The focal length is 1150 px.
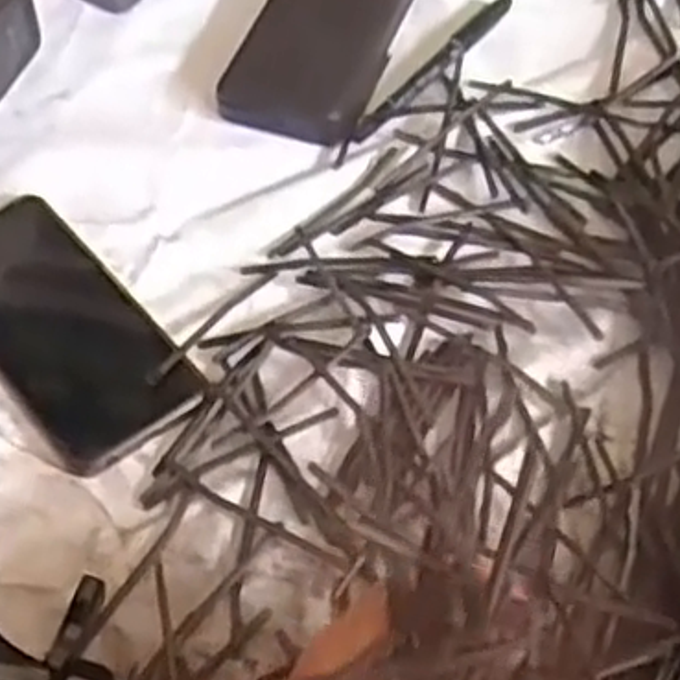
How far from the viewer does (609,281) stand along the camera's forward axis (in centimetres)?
57.4

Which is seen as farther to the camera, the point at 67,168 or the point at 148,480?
the point at 67,168

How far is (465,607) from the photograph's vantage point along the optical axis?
1.087 feet

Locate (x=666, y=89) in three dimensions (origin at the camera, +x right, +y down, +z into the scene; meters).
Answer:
(0.176, -0.135, 0.657)

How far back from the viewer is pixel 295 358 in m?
0.546

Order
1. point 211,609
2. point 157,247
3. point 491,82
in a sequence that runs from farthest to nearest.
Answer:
point 491,82
point 157,247
point 211,609

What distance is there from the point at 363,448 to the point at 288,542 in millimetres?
57

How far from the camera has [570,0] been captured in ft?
2.347

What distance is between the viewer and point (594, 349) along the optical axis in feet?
1.810

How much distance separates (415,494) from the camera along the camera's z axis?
50.4 centimetres

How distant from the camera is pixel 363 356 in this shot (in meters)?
0.546

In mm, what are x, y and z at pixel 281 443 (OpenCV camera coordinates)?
(-26, 46, 516)

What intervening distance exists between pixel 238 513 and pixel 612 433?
174 millimetres

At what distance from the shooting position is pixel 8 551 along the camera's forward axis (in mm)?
483

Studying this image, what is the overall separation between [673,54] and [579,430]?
256mm

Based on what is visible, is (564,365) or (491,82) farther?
(491,82)

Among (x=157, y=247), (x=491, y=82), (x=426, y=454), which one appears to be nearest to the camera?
(x=426, y=454)

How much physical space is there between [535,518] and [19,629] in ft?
0.730

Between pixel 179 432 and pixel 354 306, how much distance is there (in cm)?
10.7

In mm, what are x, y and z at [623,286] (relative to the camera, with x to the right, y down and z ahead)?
(136, -25, 570)

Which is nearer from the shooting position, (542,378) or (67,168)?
(542,378)

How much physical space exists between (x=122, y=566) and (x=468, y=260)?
9.21 inches

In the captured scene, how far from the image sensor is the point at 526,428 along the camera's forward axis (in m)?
0.526
